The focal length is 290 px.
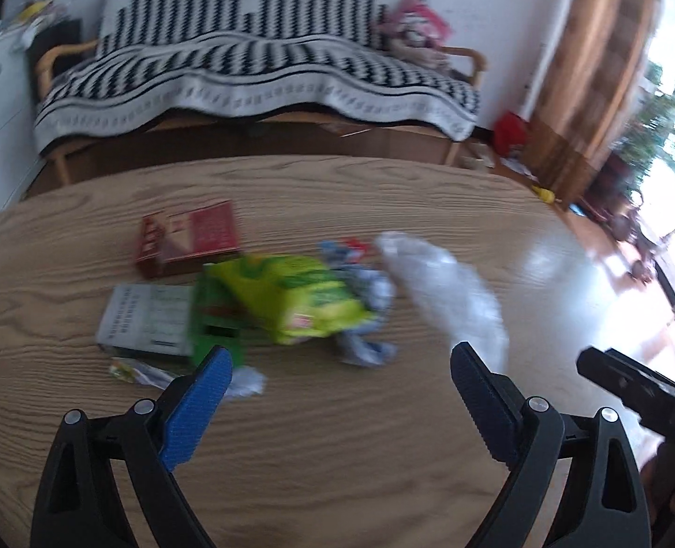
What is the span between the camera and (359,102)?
2.591 feet

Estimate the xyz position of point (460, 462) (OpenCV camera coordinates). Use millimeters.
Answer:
(87, 135, 159)

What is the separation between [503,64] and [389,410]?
2274mm

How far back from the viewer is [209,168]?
0.304 metres

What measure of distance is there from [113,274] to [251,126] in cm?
131.4

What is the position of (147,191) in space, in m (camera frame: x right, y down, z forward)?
(-0.215, -0.092, 0.264)

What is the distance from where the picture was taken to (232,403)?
0.533 ft

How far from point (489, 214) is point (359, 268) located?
266mm

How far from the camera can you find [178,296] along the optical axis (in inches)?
7.31

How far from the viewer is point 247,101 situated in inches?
27.54

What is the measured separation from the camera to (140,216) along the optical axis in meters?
0.240

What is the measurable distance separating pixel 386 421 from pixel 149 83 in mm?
945

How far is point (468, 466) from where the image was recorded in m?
0.157

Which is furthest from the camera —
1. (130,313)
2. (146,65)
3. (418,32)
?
(418,32)

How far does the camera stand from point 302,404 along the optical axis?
173 millimetres

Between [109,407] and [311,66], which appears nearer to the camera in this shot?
[109,407]

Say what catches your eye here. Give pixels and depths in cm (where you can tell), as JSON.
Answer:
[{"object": "grey-white box", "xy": [148, 320], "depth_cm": 16.8}, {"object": "black-and-white striped cover", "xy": [253, 72], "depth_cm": 64.8}, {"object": "clear plastic bag", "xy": [445, 292]}, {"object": "curtain", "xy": [585, 82]}, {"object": "crumpled blue-white wrapper", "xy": [366, 339]}, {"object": "yellow-green snack bag", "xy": [295, 299], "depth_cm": 15.0}]

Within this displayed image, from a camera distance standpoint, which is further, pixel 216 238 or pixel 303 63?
pixel 303 63
